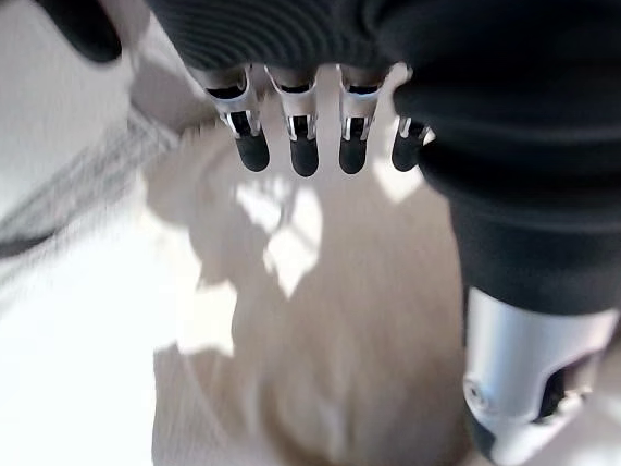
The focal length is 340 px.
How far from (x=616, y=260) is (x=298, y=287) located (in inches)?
11.51

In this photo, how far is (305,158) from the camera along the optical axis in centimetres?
18.6

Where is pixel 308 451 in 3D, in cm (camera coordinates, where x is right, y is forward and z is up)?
(-0.2, 29.8, -19.8)

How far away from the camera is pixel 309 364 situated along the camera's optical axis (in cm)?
31.6

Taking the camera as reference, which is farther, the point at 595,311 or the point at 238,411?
the point at 238,411

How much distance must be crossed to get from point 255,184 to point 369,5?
32.8 centimetres

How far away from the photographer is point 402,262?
1.026 feet

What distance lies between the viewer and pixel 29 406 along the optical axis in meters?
0.392

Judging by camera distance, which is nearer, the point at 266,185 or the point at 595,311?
the point at 595,311

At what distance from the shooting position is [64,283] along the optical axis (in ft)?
1.383

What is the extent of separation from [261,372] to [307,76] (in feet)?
0.931

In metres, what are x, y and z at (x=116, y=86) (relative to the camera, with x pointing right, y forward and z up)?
(-0.312, 0.563, 0.235)

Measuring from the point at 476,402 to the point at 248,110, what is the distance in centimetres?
12.3

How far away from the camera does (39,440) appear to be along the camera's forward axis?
381mm

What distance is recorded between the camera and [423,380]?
287 millimetres

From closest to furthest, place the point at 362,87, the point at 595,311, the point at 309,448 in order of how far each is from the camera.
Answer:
the point at 595,311 < the point at 362,87 < the point at 309,448

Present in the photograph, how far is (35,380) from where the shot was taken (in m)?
0.398

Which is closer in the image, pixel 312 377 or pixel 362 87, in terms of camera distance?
pixel 362 87

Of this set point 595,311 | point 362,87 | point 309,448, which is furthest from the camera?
point 309,448

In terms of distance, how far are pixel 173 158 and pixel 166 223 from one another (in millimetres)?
99

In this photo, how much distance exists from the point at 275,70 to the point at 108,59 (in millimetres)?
579

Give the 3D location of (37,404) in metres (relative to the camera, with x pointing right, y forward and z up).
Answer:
(-0.326, 0.391, -0.205)

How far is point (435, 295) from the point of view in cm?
30.0
